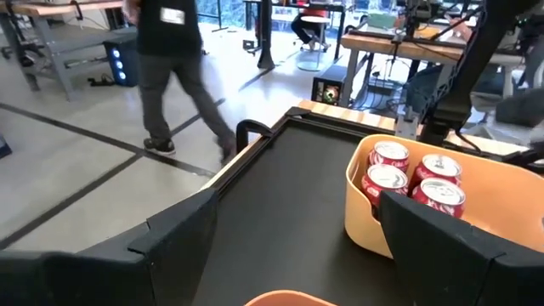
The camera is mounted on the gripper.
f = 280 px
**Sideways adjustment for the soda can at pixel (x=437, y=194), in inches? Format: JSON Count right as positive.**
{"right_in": 8.0}

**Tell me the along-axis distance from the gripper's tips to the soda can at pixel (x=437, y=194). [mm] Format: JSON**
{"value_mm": 224}

